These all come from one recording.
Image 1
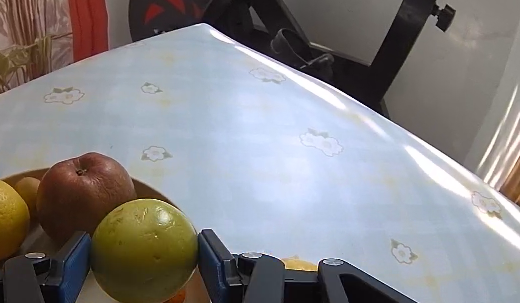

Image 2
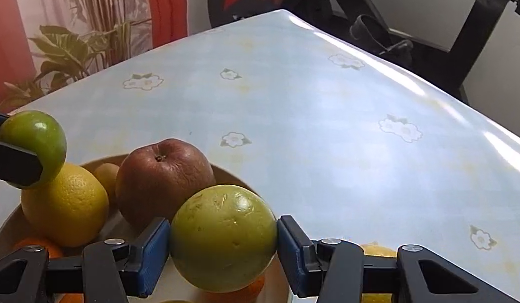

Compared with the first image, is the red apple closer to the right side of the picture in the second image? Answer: yes
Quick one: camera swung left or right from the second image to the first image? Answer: right
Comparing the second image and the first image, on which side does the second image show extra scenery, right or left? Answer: left
